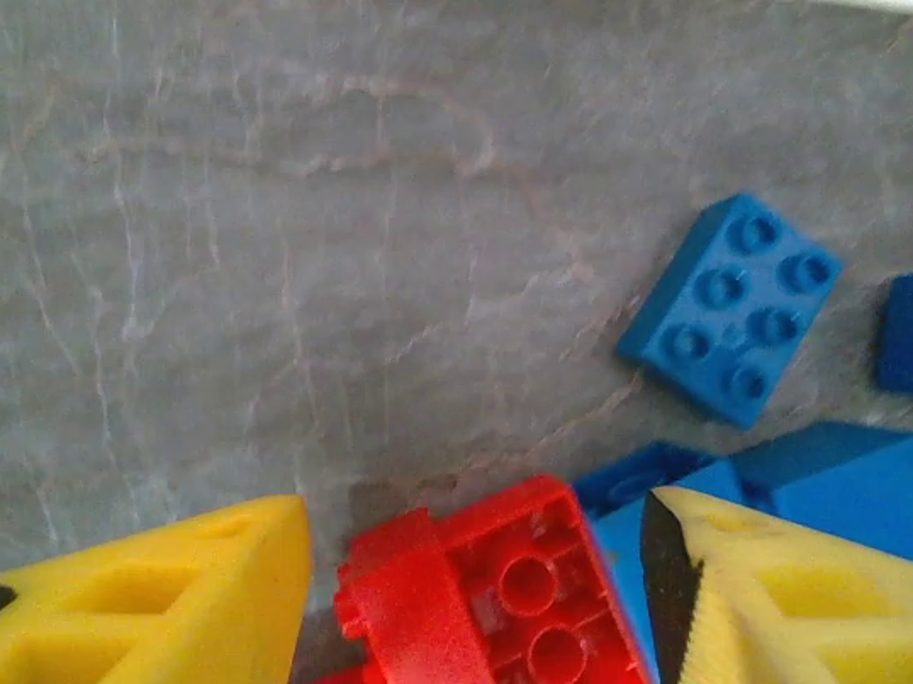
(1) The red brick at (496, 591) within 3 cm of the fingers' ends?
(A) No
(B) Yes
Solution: A
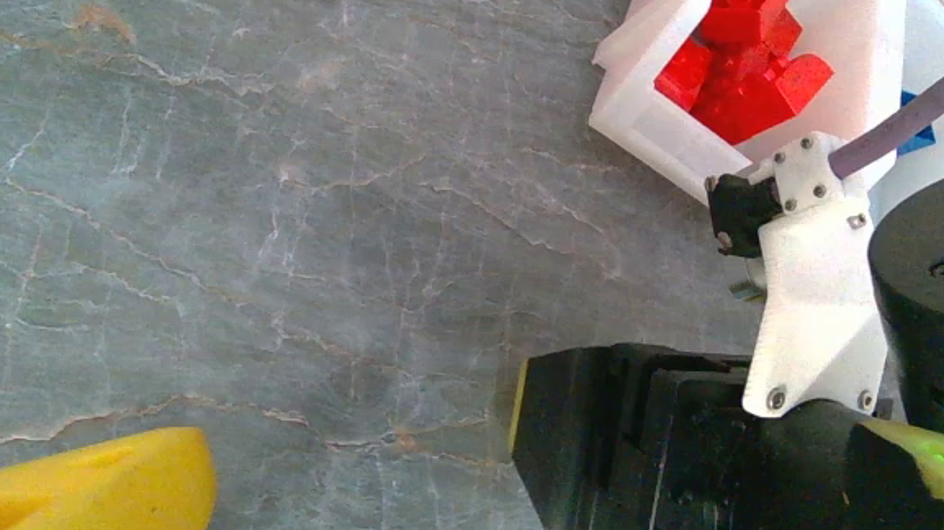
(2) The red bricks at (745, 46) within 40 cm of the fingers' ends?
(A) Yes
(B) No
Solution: A
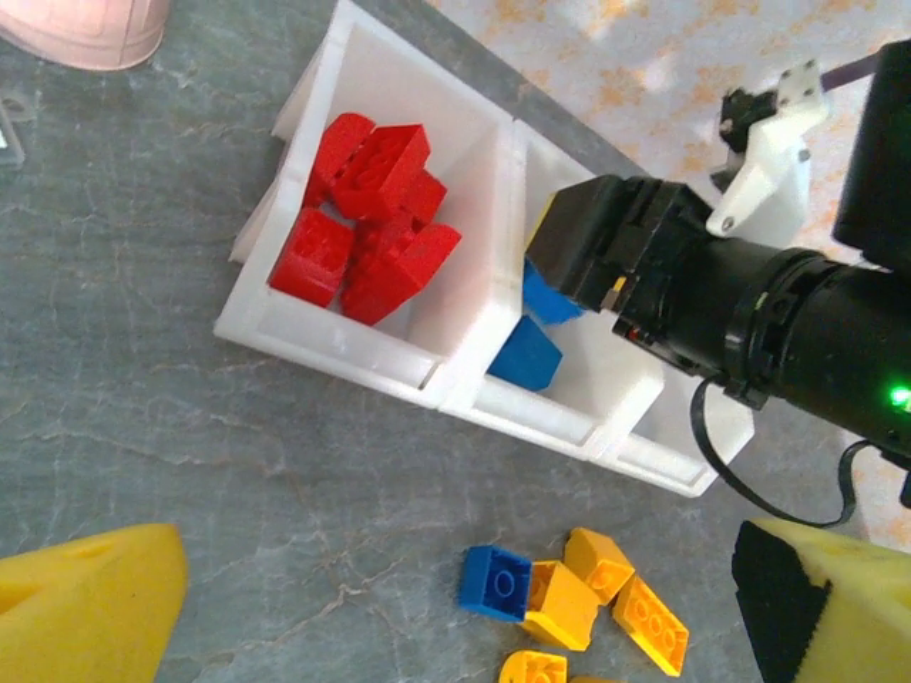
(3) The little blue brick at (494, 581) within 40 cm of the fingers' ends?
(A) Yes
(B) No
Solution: A
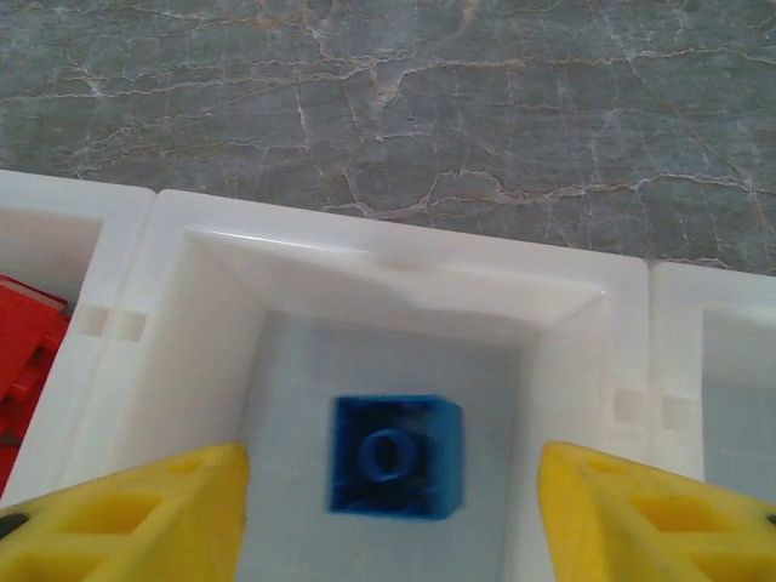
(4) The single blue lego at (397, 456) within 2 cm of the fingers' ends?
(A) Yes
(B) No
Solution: B
